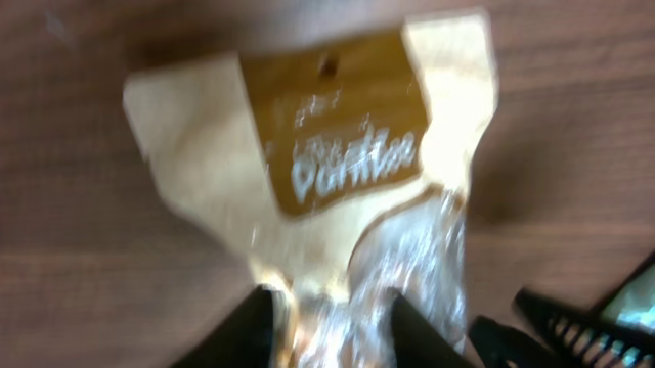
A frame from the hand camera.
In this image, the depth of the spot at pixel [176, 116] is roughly 4.5 in.
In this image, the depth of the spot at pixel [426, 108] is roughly 5.3 in.
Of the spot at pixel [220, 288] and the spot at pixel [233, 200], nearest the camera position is the spot at pixel [233, 200].
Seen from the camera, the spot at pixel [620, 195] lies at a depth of 8.3 in.
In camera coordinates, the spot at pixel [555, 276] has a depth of 9.1 in.
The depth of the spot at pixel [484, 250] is 8.2 in.
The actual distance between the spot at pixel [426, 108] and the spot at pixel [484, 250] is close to 4.7 in.
